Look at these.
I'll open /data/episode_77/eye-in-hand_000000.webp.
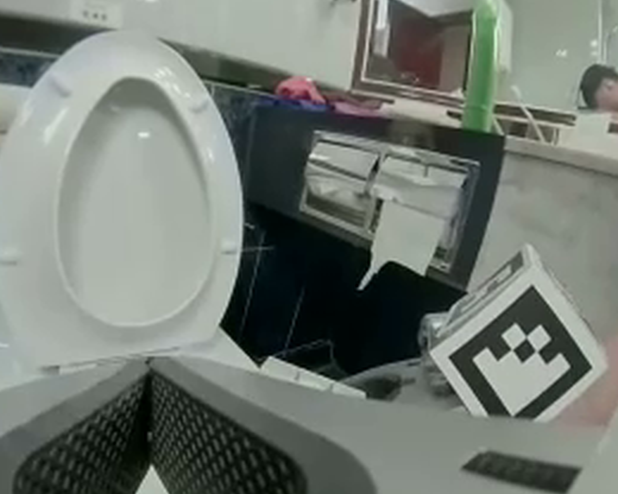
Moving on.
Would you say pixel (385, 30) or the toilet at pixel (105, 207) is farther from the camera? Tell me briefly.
Pixel (385, 30) is further.
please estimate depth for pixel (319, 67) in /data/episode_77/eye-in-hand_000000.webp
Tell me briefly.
It's roughly 91.6cm from the lens.
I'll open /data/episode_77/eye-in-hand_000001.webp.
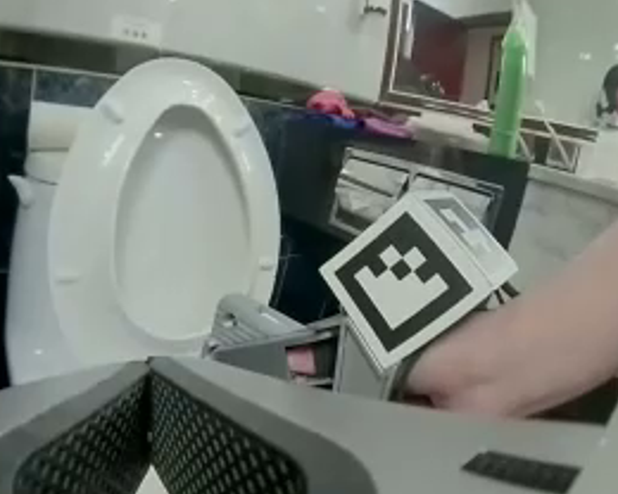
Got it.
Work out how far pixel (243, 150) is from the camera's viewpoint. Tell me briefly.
Depth: 51.6cm.
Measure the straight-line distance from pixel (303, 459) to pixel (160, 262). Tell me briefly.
Around 46.4cm, point to point.
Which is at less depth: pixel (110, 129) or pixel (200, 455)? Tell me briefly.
Pixel (200, 455), it seems.
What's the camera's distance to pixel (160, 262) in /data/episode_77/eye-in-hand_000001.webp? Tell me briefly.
The depth is 48.5cm.
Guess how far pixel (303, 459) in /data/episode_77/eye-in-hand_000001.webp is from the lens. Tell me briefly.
Looks like 7.0cm.
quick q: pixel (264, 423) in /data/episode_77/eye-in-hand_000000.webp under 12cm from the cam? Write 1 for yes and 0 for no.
1
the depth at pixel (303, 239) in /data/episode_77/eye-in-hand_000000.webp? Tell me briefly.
Roughly 110.1cm.
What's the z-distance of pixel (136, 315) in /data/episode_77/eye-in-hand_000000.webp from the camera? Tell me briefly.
Roughly 43.7cm.
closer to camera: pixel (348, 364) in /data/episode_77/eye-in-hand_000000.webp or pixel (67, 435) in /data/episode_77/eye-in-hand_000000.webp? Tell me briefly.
Pixel (67, 435) in /data/episode_77/eye-in-hand_000000.webp is closest.
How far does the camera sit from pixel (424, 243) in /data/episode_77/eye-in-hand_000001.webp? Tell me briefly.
Roughly 19.0cm.
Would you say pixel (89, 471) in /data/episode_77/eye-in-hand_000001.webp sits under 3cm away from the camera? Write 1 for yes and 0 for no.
0
